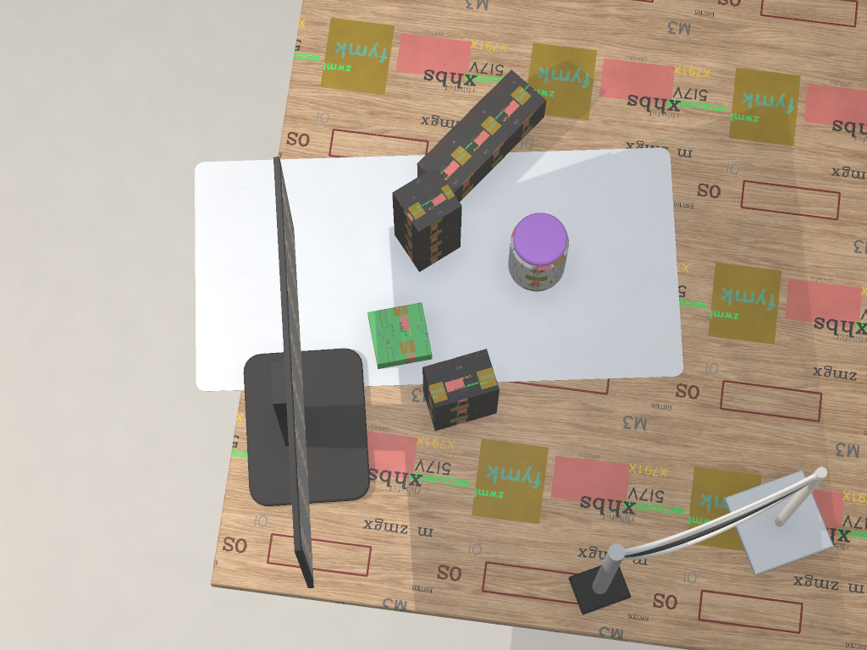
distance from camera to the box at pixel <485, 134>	3.28 m.
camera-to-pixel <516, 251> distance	3.18 m.
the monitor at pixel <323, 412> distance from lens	3.24 m.
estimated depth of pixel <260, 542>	3.20 m.
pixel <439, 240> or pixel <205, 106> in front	Pixel <439, 240>.
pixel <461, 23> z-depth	3.40 m.
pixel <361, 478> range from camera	3.22 m.
